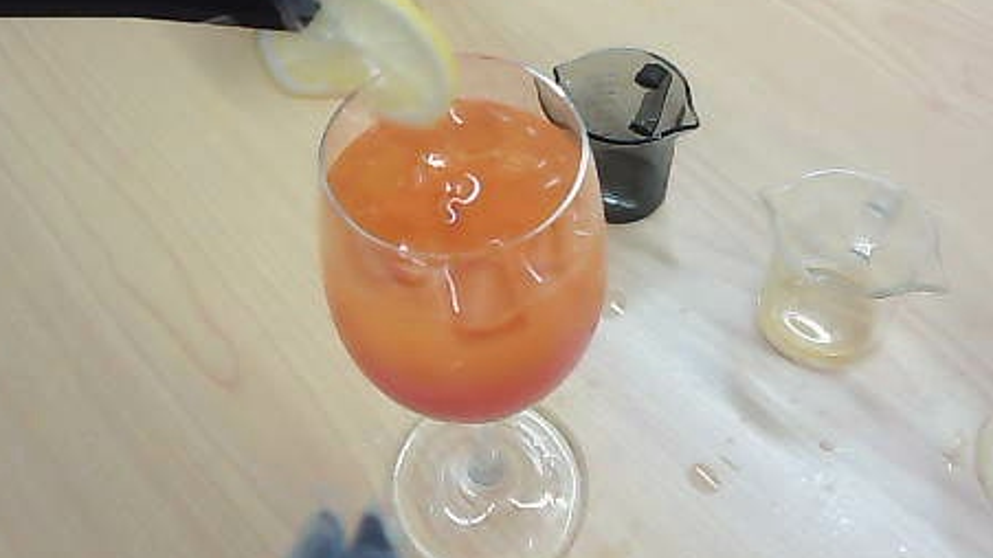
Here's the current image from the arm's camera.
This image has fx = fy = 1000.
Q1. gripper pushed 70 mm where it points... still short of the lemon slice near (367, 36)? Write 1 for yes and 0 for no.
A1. 1

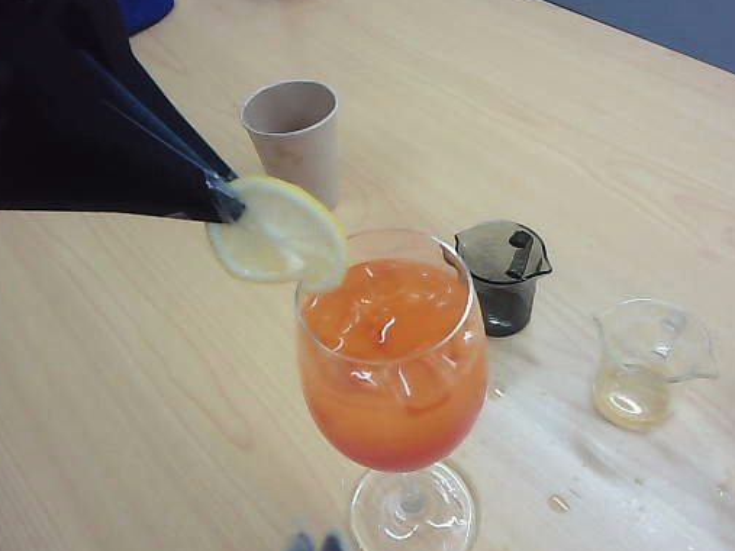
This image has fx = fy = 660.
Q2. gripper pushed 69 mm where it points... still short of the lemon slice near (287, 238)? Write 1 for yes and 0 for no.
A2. 1

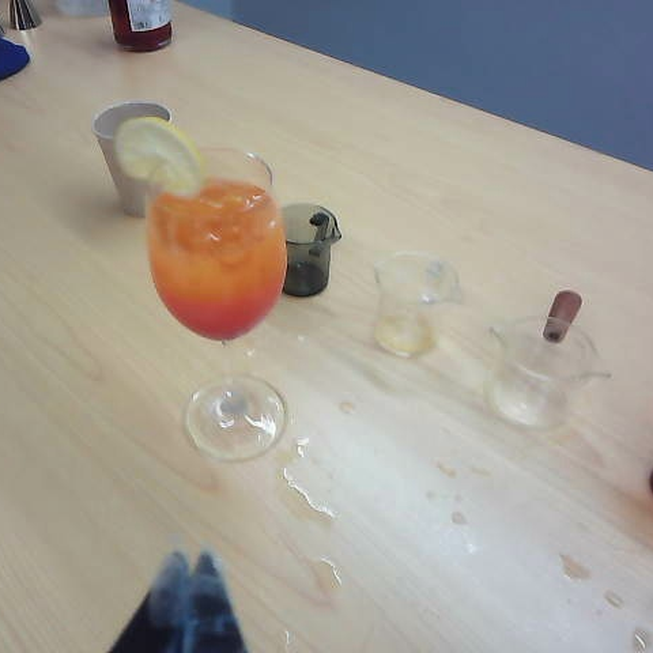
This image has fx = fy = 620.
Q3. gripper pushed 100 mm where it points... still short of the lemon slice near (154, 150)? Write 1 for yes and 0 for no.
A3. 1

